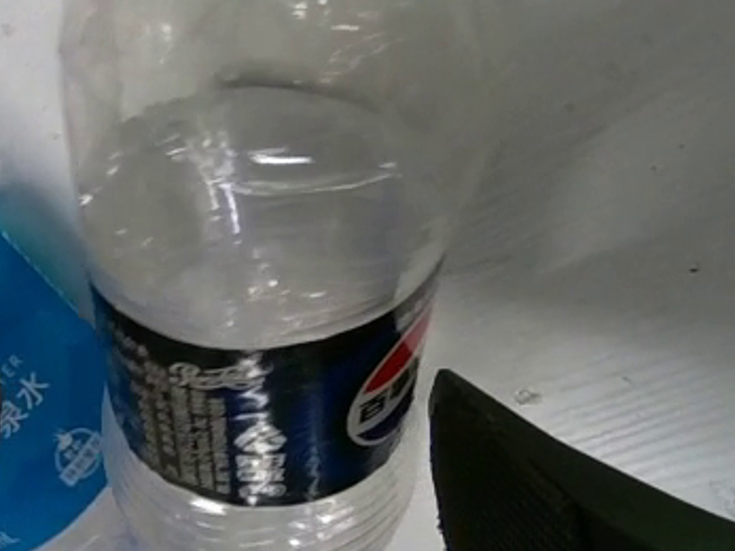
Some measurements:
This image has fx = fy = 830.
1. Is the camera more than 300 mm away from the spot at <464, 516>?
no
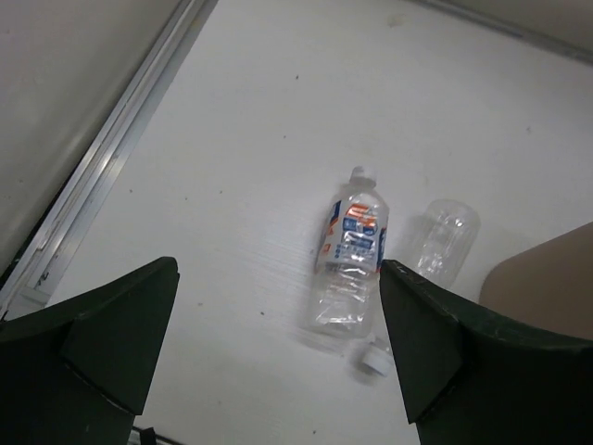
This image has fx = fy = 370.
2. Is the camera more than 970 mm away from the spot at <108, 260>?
no
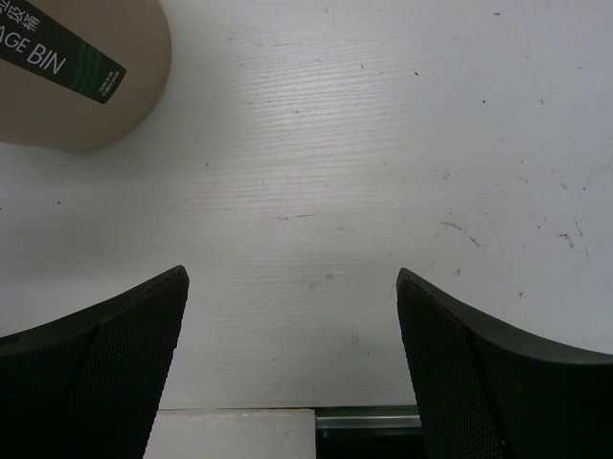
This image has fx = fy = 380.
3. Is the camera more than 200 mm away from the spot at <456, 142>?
yes
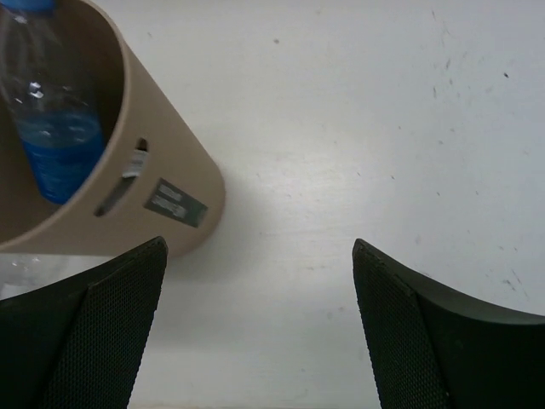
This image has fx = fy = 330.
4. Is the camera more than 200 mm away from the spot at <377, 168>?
yes
